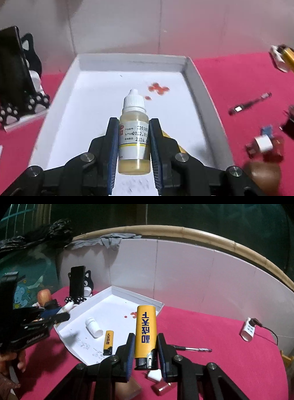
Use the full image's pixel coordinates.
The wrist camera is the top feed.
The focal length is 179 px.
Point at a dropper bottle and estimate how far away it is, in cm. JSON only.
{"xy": [134, 138], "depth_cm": 10.4}
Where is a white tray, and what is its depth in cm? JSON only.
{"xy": [207, 101], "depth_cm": 28.1}
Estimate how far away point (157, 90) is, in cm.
35.3
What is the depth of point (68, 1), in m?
0.31
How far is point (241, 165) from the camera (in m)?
0.21
